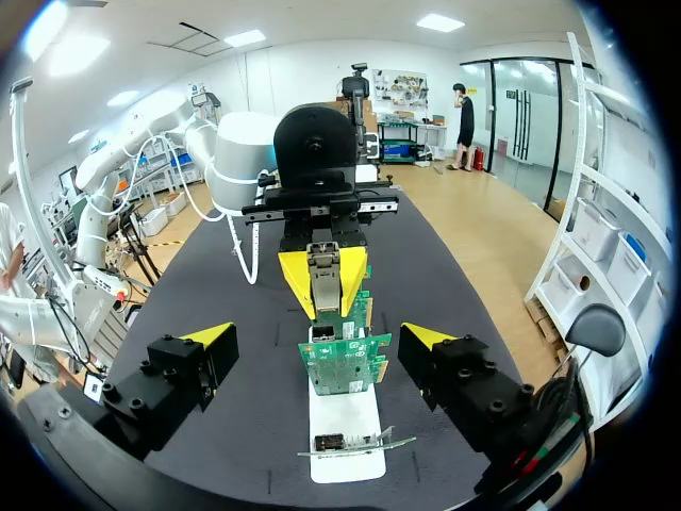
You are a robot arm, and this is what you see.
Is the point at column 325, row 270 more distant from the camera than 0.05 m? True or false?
true
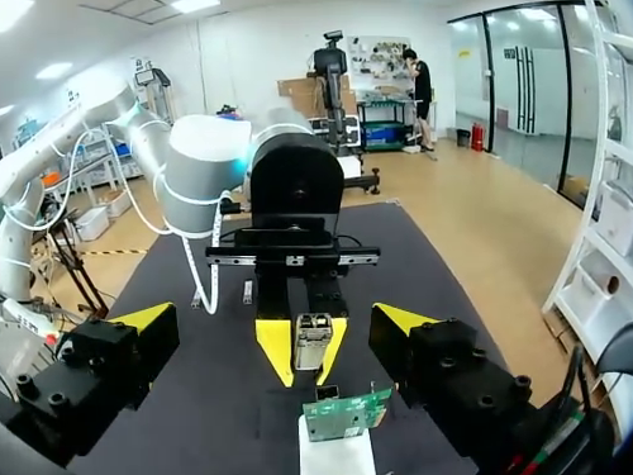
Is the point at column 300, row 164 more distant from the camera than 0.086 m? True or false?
true
